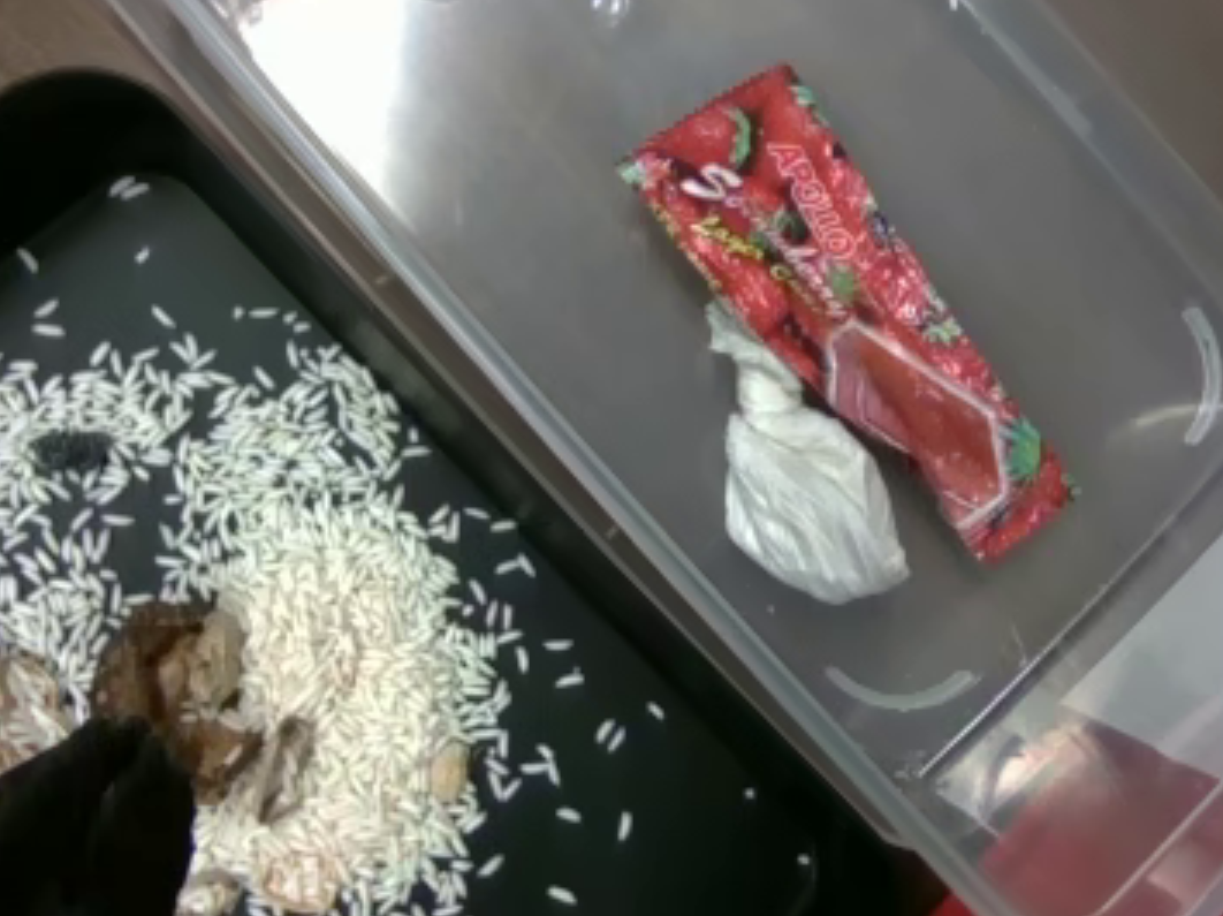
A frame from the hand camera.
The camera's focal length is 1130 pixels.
Q: How long is the red wrapper at (844, 309) from one end to the other? (in centimetres) Round it. Just the number.
A: 14
